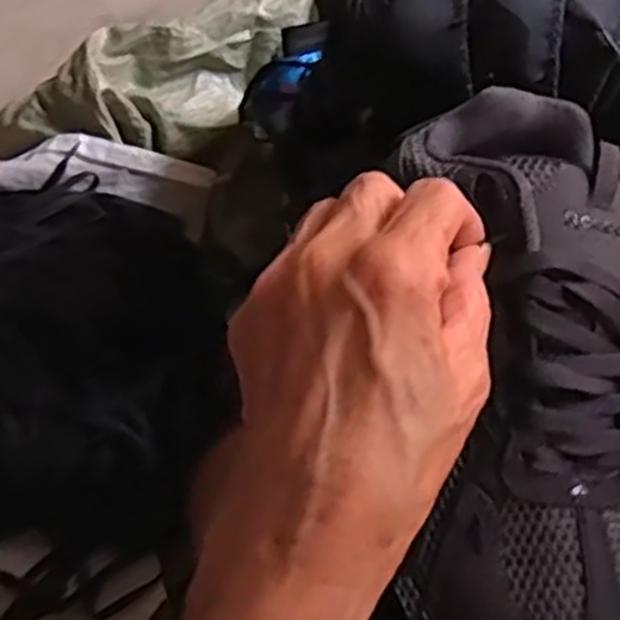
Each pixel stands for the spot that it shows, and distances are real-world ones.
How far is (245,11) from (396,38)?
0.39 m

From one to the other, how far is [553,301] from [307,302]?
0.340 ft

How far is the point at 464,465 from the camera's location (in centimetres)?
30.5

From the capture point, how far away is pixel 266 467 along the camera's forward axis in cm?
24.7

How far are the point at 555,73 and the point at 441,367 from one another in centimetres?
25.7

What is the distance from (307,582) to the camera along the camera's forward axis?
230 mm

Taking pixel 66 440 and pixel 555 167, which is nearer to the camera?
pixel 555 167

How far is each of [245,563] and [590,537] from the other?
0.13 meters

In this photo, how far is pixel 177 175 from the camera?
78.4cm

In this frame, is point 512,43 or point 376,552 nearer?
point 376,552

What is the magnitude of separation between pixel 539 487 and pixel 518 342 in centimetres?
5.1

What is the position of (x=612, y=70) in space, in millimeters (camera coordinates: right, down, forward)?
(164, -129, 435)

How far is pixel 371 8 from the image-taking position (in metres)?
0.43

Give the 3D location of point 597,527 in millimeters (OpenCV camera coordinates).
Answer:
(102, 76, 301)

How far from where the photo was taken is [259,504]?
9.68 inches

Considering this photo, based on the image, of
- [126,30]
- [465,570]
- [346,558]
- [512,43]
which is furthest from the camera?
[126,30]

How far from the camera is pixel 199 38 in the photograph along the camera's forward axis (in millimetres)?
781

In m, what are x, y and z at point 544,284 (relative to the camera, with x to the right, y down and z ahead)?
(0.084, -0.009, 0.298)

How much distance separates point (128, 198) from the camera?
781 mm

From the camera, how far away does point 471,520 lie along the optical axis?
302mm

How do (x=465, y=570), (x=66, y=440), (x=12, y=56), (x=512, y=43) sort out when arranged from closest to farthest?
(x=465, y=570)
(x=512, y=43)
(x=66, y=440)
(x=12, y=56)

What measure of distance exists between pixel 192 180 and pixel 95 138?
91 millimetres

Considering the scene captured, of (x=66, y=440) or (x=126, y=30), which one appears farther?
(x=126, y=30)
